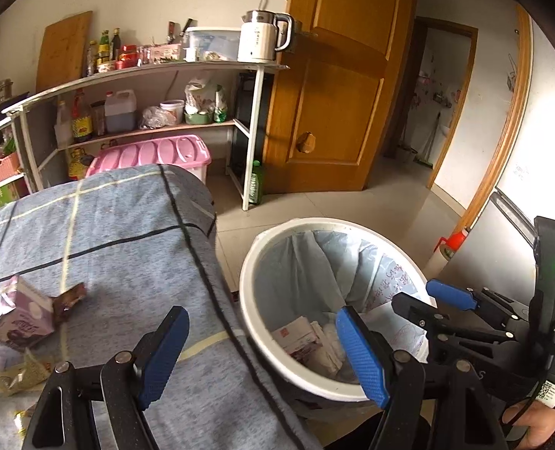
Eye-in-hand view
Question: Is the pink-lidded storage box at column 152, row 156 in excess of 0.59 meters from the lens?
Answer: yes

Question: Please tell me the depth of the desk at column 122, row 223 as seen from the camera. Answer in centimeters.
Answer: 25.5 centimeters from the camera.

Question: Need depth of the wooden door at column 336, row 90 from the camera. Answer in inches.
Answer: Roughly 41.9 inches from the viewpoint.

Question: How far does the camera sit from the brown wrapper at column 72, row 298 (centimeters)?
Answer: I'd say 15.2 centimeters.

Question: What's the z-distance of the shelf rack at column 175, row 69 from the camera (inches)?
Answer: Looks like 28.9 inches.

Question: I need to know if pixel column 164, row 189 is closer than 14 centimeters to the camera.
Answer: no

